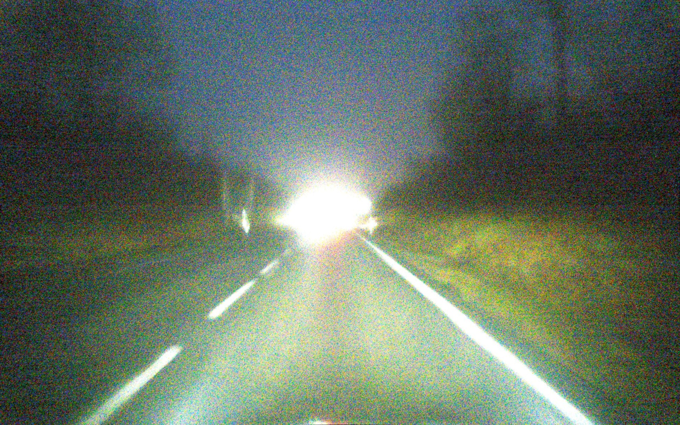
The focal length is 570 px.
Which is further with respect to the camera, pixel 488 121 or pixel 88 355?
pixel 488 121

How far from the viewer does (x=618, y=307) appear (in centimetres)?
1059

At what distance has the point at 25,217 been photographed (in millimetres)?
18166

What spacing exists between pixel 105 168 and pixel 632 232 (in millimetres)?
23415

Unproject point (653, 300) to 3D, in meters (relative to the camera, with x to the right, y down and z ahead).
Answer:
(5.57, 1.57, 10.34)

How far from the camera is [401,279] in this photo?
1299 cm

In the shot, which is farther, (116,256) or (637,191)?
(116,256)

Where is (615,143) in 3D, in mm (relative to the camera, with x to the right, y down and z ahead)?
(7645, -1757, 16230)

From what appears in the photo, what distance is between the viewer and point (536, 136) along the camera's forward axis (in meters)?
25.5

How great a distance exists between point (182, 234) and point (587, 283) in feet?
87.0

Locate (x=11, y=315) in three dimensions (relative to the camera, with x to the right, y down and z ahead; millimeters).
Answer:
(-4916, 1491, 8421)

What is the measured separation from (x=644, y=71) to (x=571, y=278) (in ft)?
20.5

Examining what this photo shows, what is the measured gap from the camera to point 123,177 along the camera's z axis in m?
31.6

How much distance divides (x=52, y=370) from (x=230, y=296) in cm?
442

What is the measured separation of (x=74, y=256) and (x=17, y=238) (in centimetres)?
171

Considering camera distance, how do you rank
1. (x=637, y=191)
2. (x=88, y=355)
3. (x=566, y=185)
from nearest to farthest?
(x=88, y=355), (x=637, y=191), (x=566, y=185)

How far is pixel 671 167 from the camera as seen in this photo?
44.6 ft

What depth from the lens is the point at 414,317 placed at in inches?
329

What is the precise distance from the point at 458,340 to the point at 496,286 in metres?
5.73

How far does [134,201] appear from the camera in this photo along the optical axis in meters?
29.4

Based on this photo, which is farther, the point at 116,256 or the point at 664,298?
the point at 116,256

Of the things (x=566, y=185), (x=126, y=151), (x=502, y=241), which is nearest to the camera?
(x=566, y=185)

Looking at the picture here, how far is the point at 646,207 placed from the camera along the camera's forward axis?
1510 centimetres
